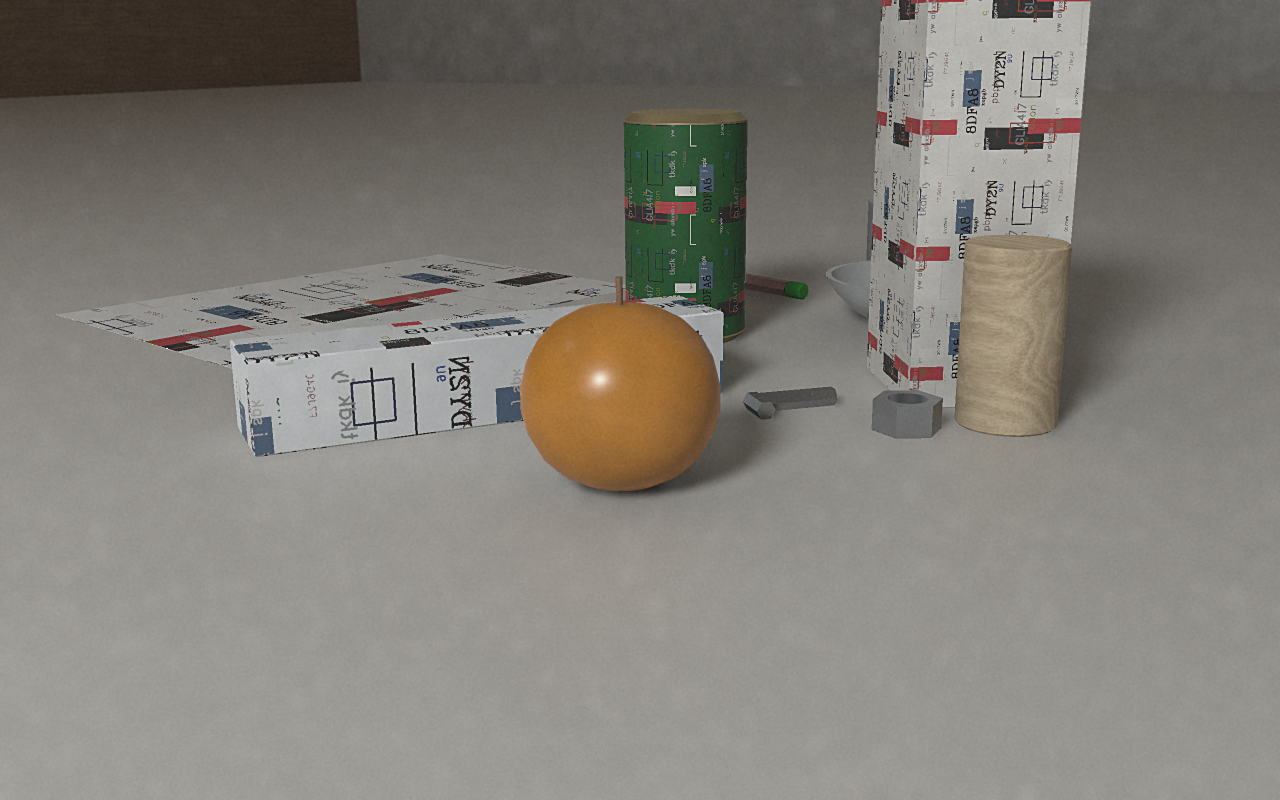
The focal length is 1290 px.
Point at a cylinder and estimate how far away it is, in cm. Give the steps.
Location: (1012, 334)
Endpoints: (1006, 436), (1018, 235)
Size in pixels = √((1018 - 1006)² + (436 - 235)²) = 201 px
Real size ≈ 8.2 cm
Distance = focal length · real size / size in pixels = 1290 · 8.2 / 201 = 52.6 cm
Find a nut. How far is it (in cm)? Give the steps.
Location: (907, 414)
Endpoints: (872, 414), (941, 414)
Size in pixels = 941 - 872 = 69 px
Real size ≈ 2.8 cm
Distance = focal length · real size / size in pixels = 1290 · 2.8 / 69 = 52.3 cm
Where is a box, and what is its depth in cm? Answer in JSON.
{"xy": [402, 376], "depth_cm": 53.3}
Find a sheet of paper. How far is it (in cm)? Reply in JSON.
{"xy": [337, 303], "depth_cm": 81.6}
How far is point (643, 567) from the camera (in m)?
0.406
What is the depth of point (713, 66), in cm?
444.5
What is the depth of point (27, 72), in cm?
397.4
